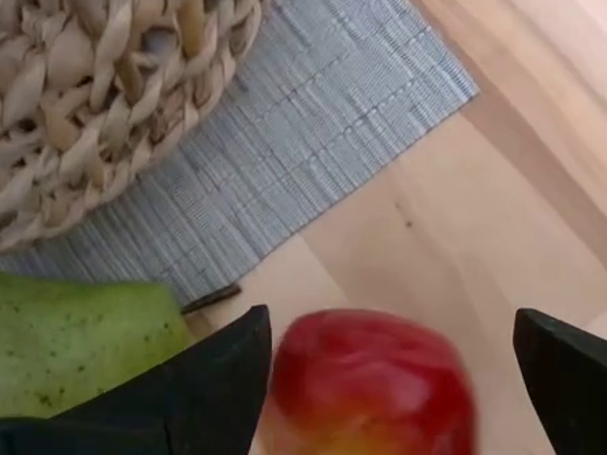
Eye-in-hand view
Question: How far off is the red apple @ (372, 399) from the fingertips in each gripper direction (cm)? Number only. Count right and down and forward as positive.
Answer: (-0.7, 1.6, -0.8)

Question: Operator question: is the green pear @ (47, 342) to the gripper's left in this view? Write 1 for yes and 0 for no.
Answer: 1

